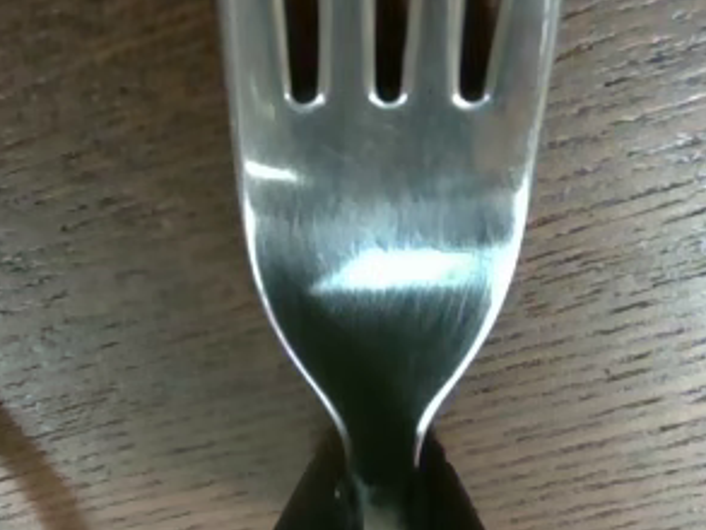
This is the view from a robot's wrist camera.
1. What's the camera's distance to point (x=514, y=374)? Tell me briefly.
About 8.8 cm from the camera.
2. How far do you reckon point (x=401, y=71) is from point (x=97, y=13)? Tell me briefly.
Looks like 2.6 cm.
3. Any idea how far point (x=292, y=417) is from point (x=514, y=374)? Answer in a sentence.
I'd say 2.6 cm.
